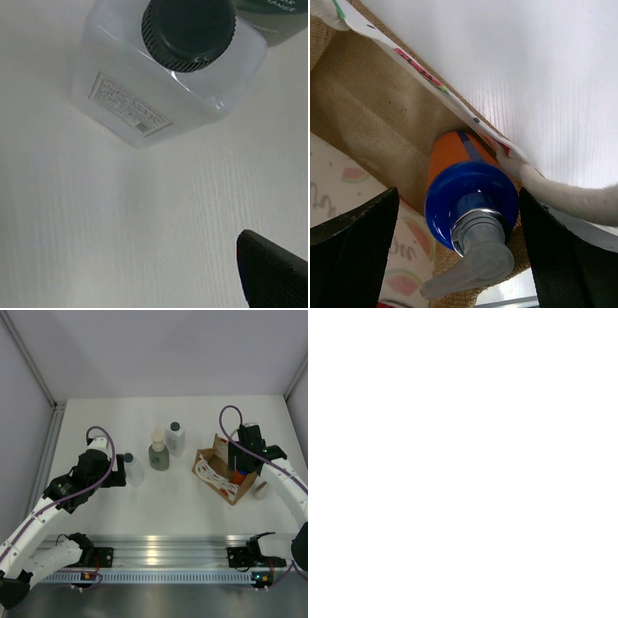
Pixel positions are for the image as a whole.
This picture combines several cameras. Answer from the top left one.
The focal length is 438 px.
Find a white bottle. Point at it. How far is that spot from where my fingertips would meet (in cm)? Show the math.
Where the fingertips would meet: at (106, 242), depth ~ 14.9 cm
White bottle: at (171, 51), depth ~ 16.6 cm
Ahead = object depth - fingertip depth = 16.6 - 14.9 = 1.7 cm
Right of the fingertips ~ 2.5 cm
Down from the fingertips ~ -7.0 cm
Distance = sqrt(ahead**2 + right**2 + down**2) = sqrt(1.7**2 + 2.5**2 + (-7.0)**2) = 7.6 cm
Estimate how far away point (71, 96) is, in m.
0.324
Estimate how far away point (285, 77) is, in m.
0.356
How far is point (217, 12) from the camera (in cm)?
16.6
